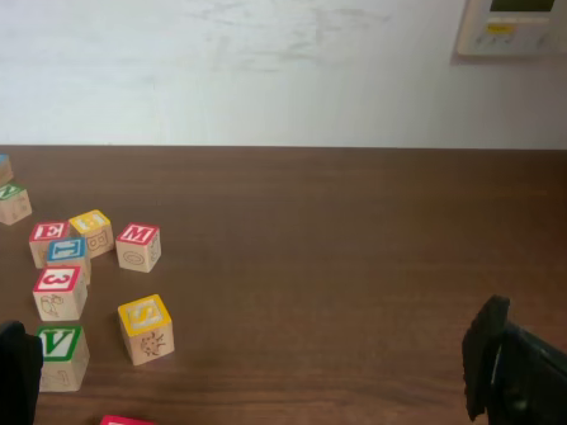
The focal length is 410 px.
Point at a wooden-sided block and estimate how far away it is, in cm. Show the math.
Position in the image: (66, 355)
Opposite edges: (63, 326), (63, 391)
Size in the image = 391 - 326 = 65 px
Real size ≈ 4.1 cm
Depth = focal length × real size / size in the image = 410 × 4.1 / 65 = 25.9 cm
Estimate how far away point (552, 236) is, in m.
0.43
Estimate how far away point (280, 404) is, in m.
0.26
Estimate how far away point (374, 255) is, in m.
0.40
